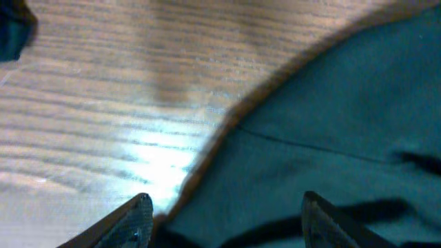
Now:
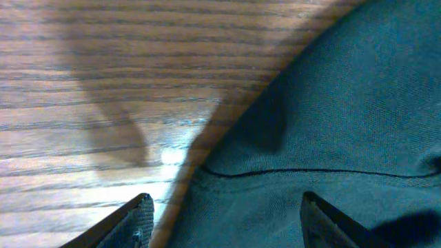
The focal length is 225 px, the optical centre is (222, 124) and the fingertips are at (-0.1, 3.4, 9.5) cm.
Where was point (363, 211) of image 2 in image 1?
[345, 187]
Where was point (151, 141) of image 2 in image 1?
[203, 105]
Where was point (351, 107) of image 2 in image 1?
[341, 102]
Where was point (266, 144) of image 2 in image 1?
[281, 119]
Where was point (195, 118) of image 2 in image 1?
[235, 94]
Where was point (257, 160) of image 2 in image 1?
[273, 129]
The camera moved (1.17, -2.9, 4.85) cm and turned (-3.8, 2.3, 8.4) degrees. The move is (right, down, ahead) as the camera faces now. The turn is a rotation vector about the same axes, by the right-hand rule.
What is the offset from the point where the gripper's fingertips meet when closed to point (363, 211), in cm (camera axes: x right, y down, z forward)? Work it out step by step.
In image 1: (345, 187)
Lens distortion: small
Without the rotation = (345, 187) rotated by (3.8, -2.3, -8.4) degrees = (338, 153)
Shift in y = 153 - 211 = -58 px
Pixels from centre = 153 - 124 = 29 px
Depth = (focal length * move down - pixels from centre * move ahead) / shift = (225 * (-2.9) - 29 * 4.85) / (-58) = (-652.5 - 140.65) / (-58) = -793.15 / (-58) = 13.7 cm
Right of the camera ≈ 8.7 cm
Down from the camera ≈ 5.4 cm
Offset = (right, down, depth) - fingertips = (8.7, 5.4, 13.7) - (-0.1, 3.4, 9.5) = (8.8, 2.0, 4.2) cm
Between the fingers? no
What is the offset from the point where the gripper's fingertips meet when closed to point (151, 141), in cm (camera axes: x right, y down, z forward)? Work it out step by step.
In image 1: (203, 105)
Lens distortion: small
Without the rotation = (203, 105) rotated by (3.8, -2.3, -8.4) degrees = (190, 93)
Shift in y = 93 - 141 = -48 px
Pixels from centre = 93 - 124 = -31 px
Depth = (focal length * move down - pixels from centre * move ahead) / shift = (225 * (-2.9) - (-31) * 4.85) / (-48) = (-652.5 - (-150.35)) / (-48) = -502.15 / (-48) = 10.5 cm
Right of the camera = (x - centre x) * depth / focal length = (151 - 222) * 10.5 / 225 = -3.3 cm
Down from the camera = (y - centre y) * depth / focal length = (141 - 124) * 10.5 / 225 = 0.8 cm
Offset = (right, down, depth) - fingertips = (-3.3, 0.8, 10.5) - (-0.1, 3.4, 9.5) = (-3.2, -2.6, 1.0) cm
Between the fingers? no
